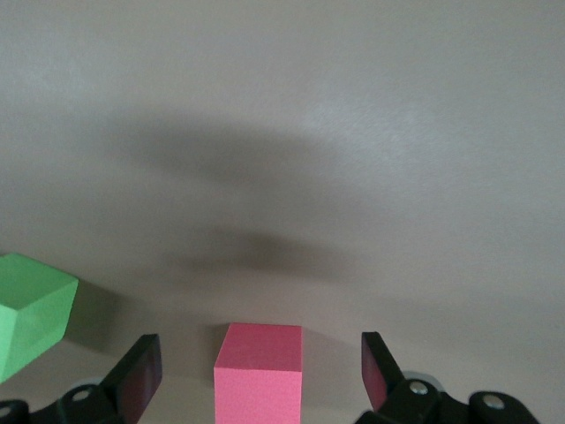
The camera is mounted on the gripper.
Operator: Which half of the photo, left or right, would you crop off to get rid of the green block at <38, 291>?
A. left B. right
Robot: A
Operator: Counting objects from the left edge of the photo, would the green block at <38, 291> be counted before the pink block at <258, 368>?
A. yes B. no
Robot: A
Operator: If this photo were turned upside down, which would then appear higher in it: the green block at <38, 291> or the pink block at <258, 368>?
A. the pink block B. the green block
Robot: A
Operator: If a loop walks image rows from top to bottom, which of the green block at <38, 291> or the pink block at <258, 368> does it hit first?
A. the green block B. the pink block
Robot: A
